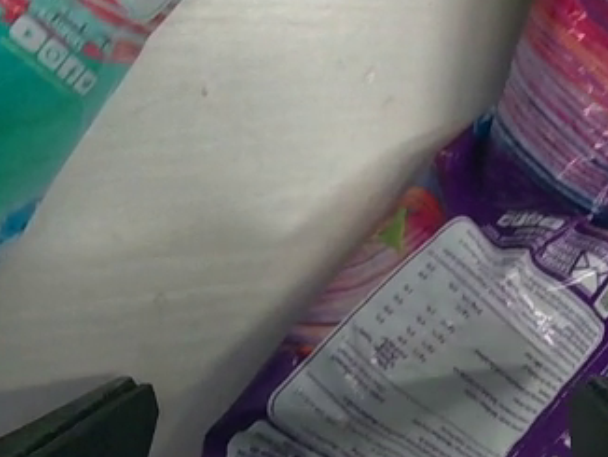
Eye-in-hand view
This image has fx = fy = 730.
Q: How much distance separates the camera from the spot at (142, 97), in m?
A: 0.15 m.
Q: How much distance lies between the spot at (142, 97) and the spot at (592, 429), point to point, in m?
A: 0.10 m.
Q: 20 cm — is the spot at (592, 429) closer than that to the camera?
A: Yes.
